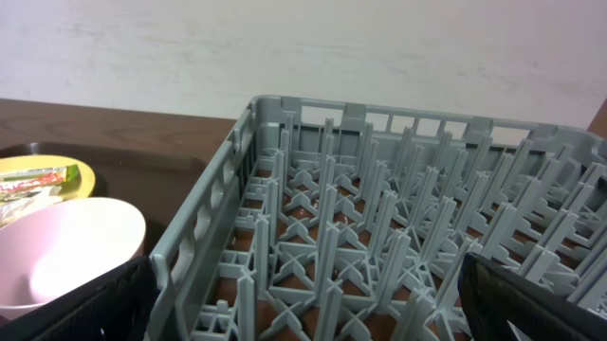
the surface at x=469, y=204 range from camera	33.5 centimeters
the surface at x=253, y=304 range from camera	19.4 centimeters
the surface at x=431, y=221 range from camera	37.2 centimeters
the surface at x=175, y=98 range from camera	60.0 centimeters
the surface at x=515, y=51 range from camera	54.0 centimeters
